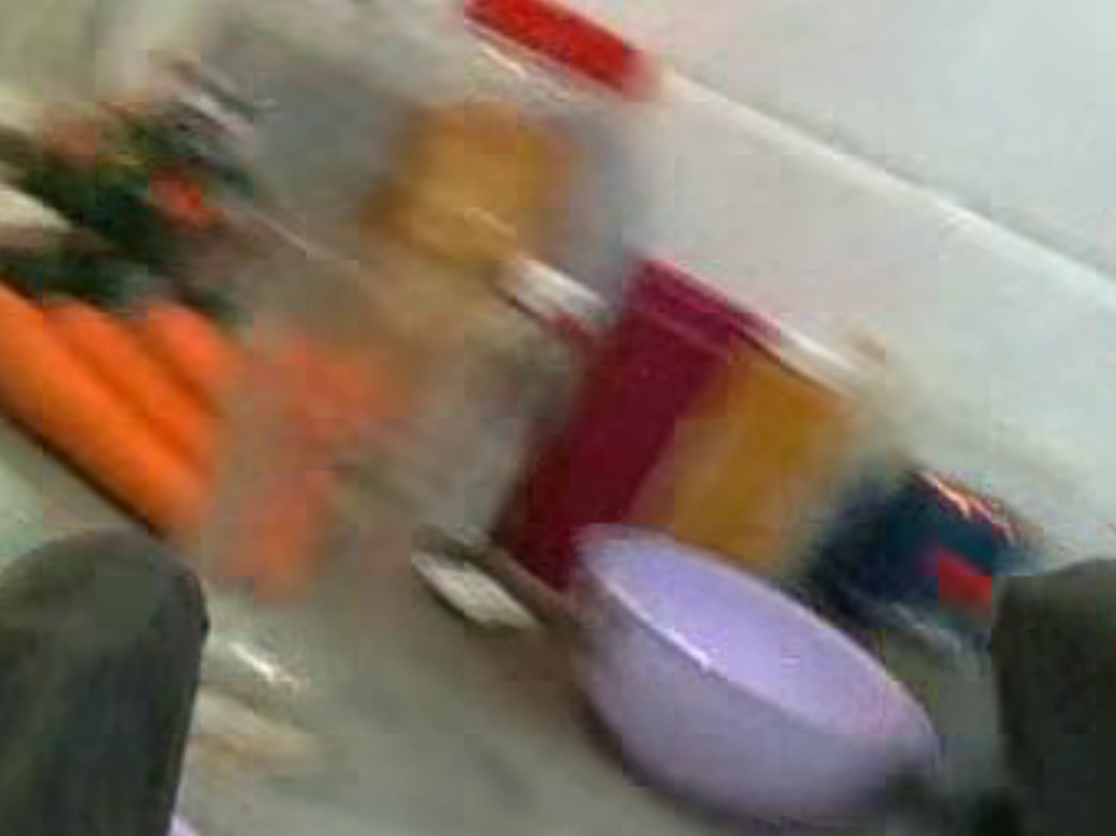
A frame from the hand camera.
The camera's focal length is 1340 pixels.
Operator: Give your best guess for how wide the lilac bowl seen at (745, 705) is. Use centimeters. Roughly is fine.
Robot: about 12cm
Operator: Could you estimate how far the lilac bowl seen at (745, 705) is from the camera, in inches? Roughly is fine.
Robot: about 17in
